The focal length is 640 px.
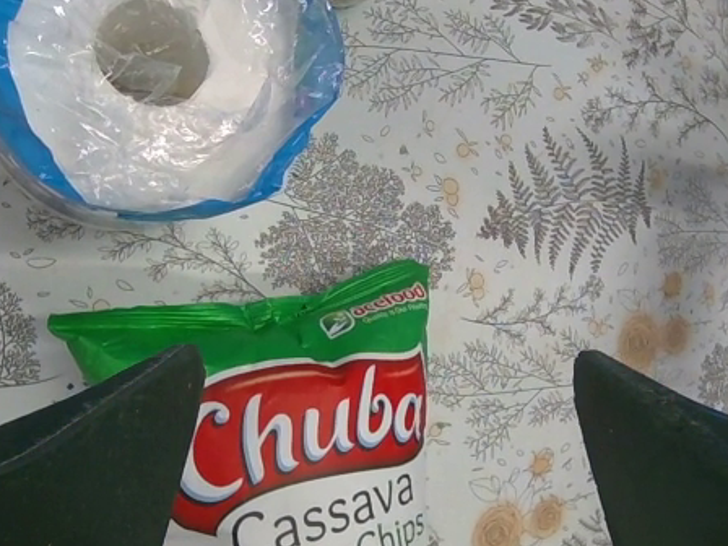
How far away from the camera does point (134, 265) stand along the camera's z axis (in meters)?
0.303

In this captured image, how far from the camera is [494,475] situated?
0.400 meters

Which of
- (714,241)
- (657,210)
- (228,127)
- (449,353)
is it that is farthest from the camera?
(714,241)

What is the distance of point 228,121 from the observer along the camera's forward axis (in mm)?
197

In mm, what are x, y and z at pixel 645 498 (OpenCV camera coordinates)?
(49, 39, 106)

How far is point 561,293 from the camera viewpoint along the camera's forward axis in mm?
421

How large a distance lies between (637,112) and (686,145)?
0.057 meters

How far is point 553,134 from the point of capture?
41.5 cm

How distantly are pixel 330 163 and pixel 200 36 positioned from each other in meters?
0.151

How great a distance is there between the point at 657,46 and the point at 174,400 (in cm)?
45.5

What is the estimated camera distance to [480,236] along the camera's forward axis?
0.391 meters

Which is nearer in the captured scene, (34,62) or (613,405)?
(613,405)

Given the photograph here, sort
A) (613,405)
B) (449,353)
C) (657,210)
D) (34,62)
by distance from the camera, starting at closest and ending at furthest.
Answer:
1. (613,405)
2. (34,62)
3. (449,353)
4. (657,210)

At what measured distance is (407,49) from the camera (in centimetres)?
36.6

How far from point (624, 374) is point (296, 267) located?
0.236m

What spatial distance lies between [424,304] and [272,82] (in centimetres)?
15.3

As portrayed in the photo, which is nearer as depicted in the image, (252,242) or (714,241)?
(252,242)

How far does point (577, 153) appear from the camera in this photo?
42.5 centimetres

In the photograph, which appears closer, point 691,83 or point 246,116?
point 246,116

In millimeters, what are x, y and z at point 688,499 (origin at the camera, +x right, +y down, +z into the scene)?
(48, 33, 91)

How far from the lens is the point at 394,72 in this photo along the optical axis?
1.191ft

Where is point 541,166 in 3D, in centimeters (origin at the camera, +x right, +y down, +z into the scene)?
(11.6, -6.9, 41.2)

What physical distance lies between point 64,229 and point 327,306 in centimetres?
12.4
